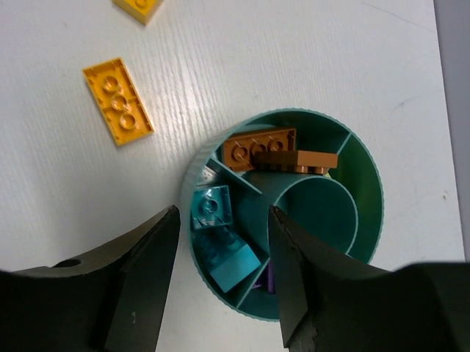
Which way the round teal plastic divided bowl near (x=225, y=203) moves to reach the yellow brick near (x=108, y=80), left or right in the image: left.
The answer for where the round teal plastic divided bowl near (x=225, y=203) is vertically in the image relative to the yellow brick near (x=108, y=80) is down.
